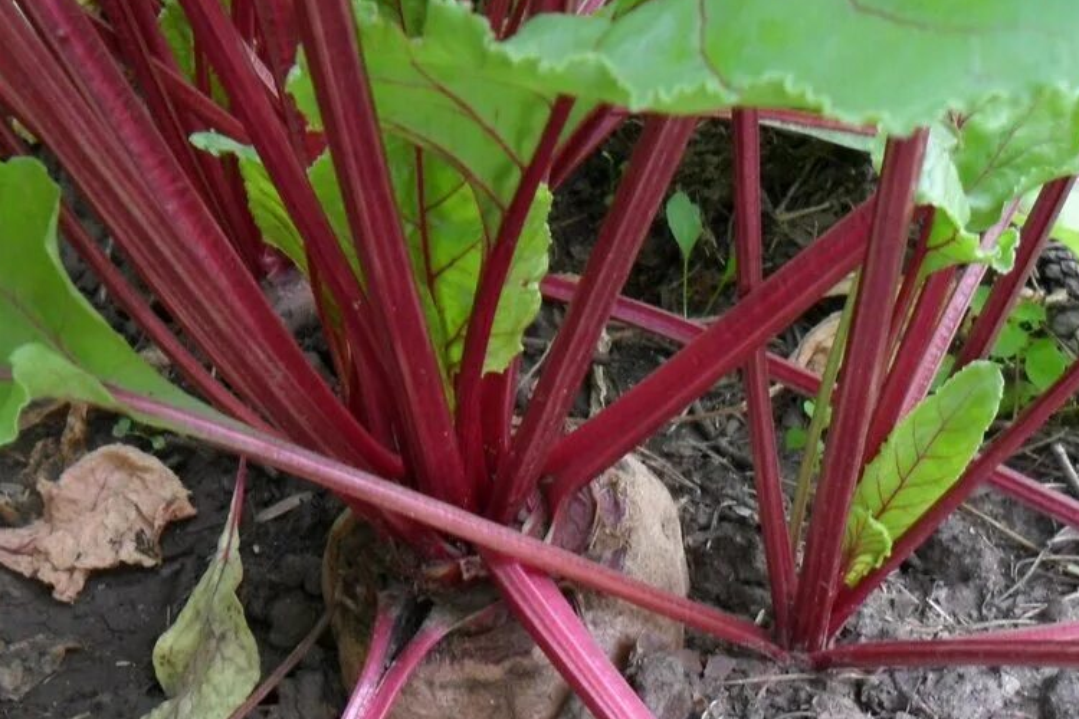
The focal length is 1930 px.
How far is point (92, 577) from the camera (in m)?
0.662
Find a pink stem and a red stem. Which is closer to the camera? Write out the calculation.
Pink stem: pixel (758, 374), depth ≈ 55.4 cm
Red stem: pixel (451, 521), depth ≈ 49.8 cm
Comparison: 49.8 < 55.4
Closer to the camera: red stem
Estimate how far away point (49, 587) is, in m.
0.656
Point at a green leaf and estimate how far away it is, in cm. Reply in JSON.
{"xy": [449, 163], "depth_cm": 45.6}
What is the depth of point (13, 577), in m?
0.657
